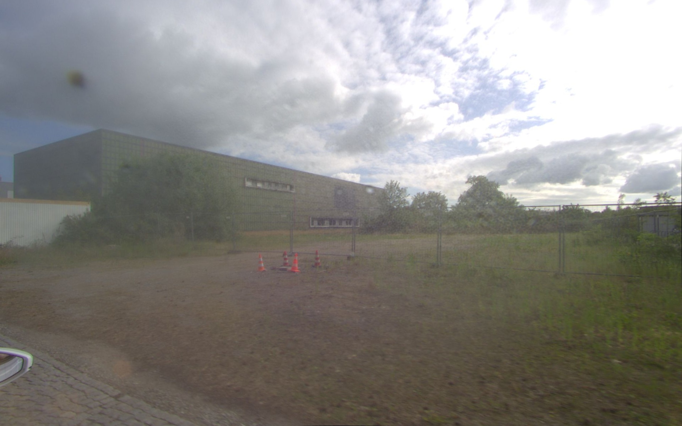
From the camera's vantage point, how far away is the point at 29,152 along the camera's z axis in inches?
1714

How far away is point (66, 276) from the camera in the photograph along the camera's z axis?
10379 mm

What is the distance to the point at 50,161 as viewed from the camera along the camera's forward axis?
1582 inches

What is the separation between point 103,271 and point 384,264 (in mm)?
9189

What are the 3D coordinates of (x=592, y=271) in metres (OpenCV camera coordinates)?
(7.26, 1.45, 10.10)

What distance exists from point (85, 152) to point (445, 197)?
65.4 m

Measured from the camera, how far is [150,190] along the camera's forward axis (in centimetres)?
2321

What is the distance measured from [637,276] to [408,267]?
5838mm

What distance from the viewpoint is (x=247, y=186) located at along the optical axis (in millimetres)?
49231

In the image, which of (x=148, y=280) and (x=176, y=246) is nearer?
(x=148, y=280)

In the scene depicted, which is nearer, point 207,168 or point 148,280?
point 148,280

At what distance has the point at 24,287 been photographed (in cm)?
866

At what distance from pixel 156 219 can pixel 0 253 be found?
36.5ft

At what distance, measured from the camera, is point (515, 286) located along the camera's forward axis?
26.9ft

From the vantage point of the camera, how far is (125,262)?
13617 mm

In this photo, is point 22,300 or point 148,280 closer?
point 22,300

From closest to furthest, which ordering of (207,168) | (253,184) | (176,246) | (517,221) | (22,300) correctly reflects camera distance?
(22,300) → (176,246) → (207,168) → (253,184) → (517,221)

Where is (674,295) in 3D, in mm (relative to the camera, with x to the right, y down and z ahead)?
(6685, 1475, 6992)

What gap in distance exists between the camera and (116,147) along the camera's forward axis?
114ft

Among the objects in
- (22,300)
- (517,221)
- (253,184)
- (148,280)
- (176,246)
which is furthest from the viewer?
(517,221)

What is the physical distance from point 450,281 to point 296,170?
51367 mm

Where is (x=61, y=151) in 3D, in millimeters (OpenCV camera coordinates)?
(-30914, -7264, 38481)

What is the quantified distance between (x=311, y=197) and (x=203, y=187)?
1447 inches
